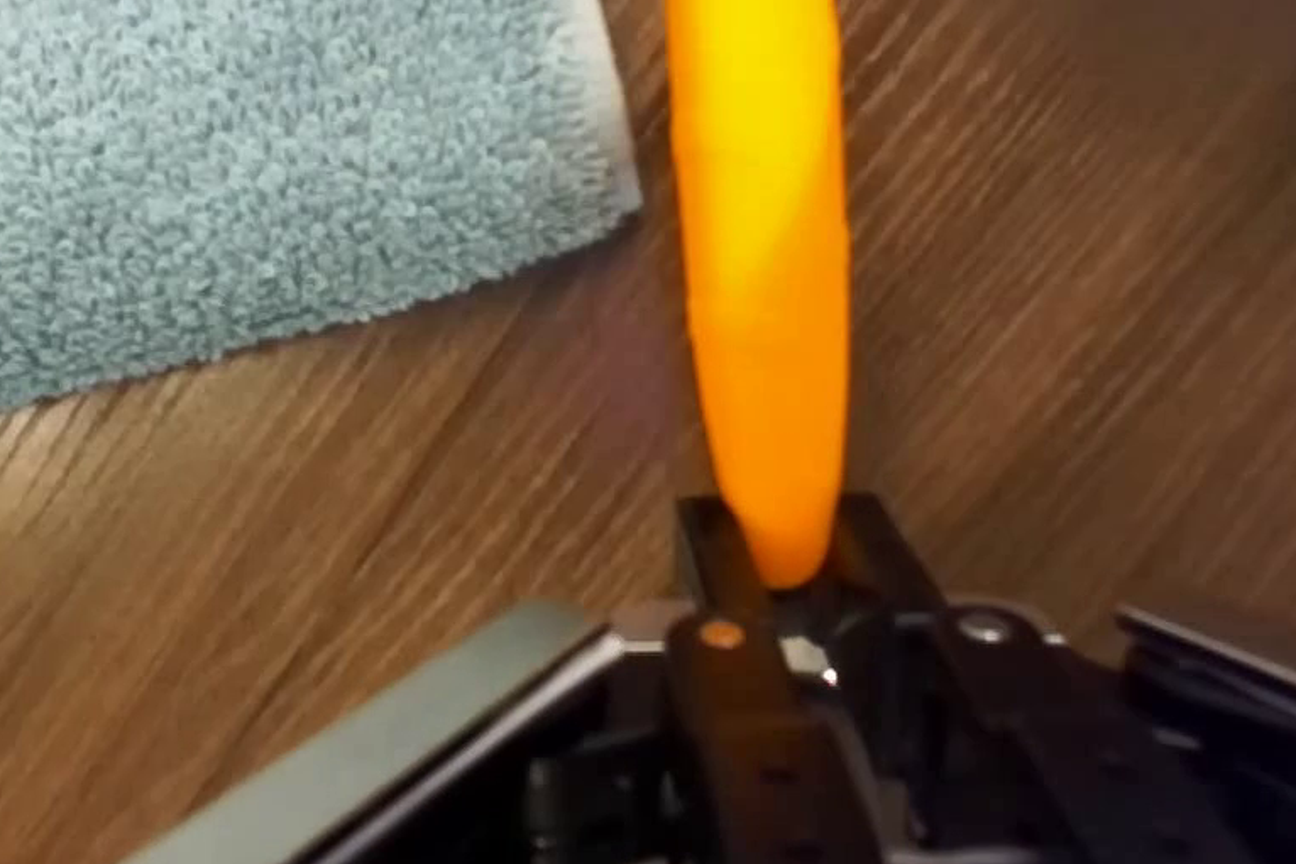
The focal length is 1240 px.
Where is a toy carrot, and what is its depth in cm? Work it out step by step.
Location: (760, 176)
Endpoints: (678, 216), (846, 210)
Size in the image = √((846 − 678)² + (216 − 210)²) = 168 px
Real size ≈ 2.1 cm
Distance = focal length × real size / size in the image = 1240 × 2.1 / 168 = 15.5 cm
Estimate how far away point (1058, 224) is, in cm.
18.8
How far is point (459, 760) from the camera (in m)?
0.105
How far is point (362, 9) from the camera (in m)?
0.166
